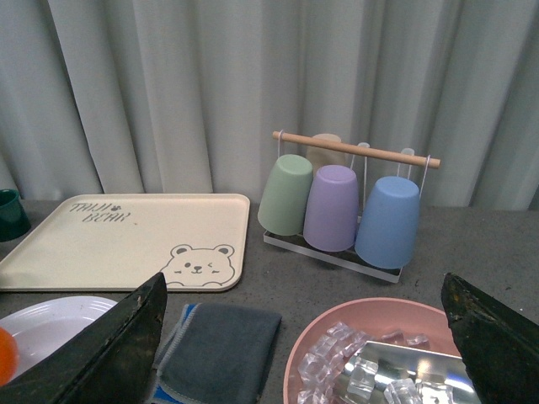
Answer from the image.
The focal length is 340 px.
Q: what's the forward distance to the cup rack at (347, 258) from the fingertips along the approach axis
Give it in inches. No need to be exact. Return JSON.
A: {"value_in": 13}
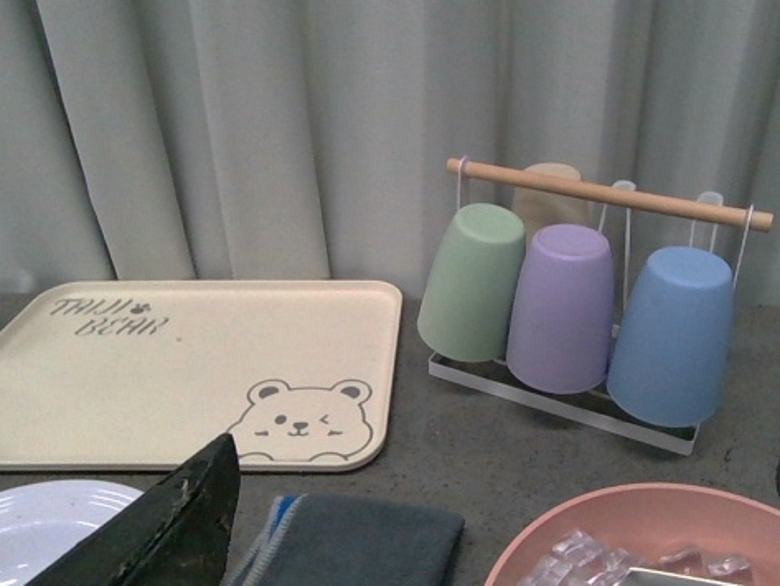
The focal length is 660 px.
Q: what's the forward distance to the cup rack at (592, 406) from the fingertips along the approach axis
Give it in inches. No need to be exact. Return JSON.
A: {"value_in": 13}
